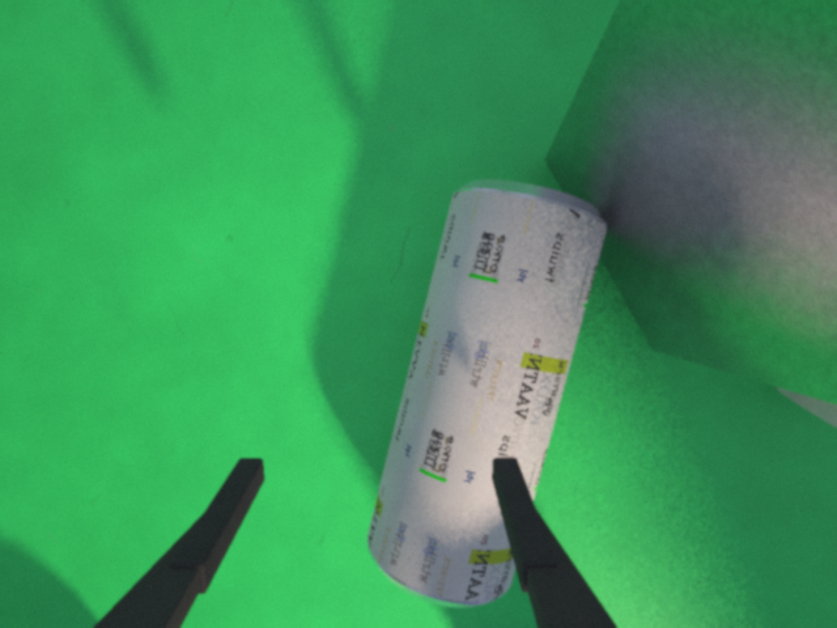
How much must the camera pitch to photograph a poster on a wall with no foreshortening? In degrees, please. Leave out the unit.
83
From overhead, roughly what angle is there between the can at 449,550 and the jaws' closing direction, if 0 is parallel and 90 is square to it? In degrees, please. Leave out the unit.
76
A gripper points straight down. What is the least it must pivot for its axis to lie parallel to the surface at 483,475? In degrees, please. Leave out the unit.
78
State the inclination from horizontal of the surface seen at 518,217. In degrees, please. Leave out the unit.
8
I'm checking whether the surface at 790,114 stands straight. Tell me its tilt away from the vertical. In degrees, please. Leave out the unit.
0
